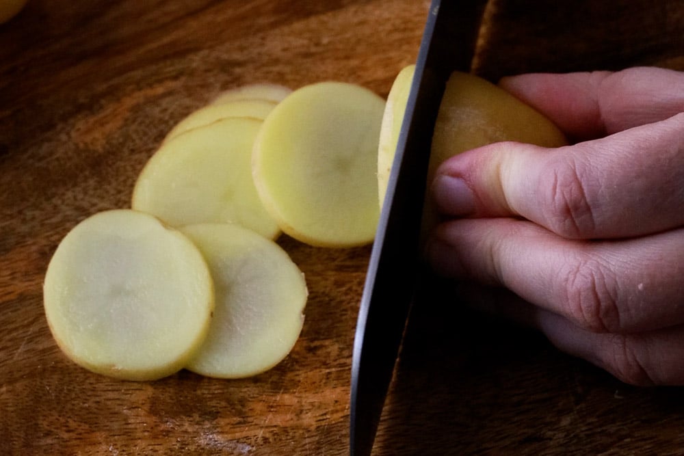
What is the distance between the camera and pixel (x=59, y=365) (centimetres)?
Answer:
about 26.6 cm
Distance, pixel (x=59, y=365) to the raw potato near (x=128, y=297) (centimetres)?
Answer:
about 2.6 cm
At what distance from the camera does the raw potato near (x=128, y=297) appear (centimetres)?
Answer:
about 26.2 cm
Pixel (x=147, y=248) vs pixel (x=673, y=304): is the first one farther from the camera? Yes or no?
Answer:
yes
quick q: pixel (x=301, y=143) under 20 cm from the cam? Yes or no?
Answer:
no
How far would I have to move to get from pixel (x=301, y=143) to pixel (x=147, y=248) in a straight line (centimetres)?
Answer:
about 5.0 cm
